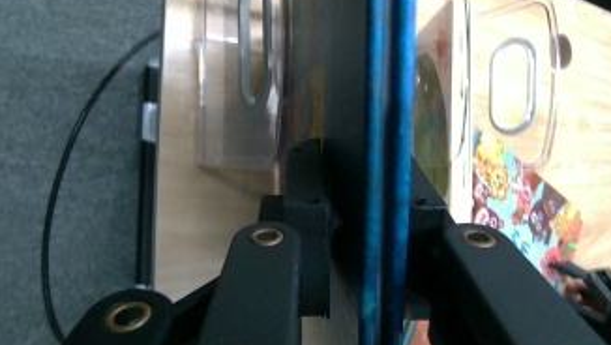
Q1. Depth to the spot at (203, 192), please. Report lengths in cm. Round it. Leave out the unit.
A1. 33

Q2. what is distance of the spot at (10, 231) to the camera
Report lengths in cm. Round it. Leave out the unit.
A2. 79

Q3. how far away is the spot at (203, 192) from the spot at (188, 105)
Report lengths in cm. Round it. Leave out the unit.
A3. 7

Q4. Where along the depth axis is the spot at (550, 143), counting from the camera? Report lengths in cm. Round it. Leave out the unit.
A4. 31

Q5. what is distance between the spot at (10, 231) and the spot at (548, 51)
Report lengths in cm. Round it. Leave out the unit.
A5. 92

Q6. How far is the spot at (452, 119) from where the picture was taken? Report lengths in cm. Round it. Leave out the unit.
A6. 30

